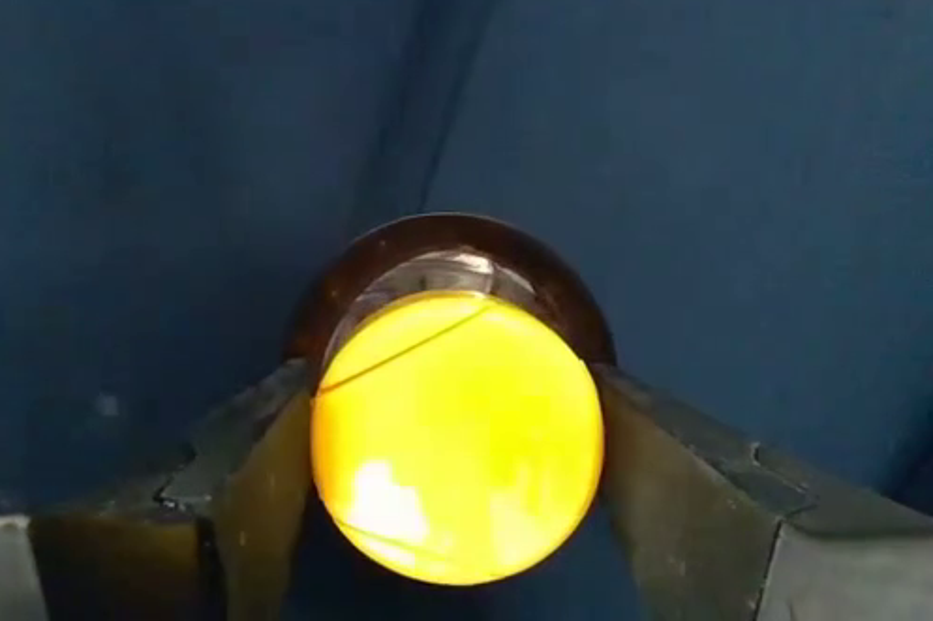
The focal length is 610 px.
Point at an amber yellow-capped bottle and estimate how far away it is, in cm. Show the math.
Location: (458, 438)
Opposite edges: (327, 511), (568, 345)
Apparent size = sqrt((568 - 327)^2 + (511 - 345)^2) = 293 px
Real size: about 4.5 cm
Depth = focal length * real size / apparent size = 610 * 4.5 / 293 = 9.4 cm
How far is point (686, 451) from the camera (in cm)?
7.5
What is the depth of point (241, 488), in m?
0.072
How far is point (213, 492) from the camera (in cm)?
6.3
